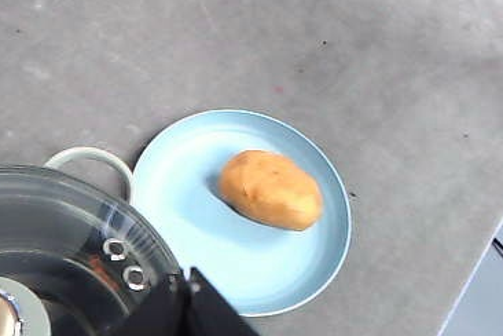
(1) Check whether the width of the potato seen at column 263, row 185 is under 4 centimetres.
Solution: no
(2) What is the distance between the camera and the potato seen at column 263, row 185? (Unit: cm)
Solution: approx. 54.0 centimetres
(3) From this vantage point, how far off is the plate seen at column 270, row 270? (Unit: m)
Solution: approx. 0.551 metres
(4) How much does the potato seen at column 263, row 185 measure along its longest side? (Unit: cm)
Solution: approx. 9.1 centimetres
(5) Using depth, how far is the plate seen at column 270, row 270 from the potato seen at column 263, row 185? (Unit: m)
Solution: approx. 0.077 metres
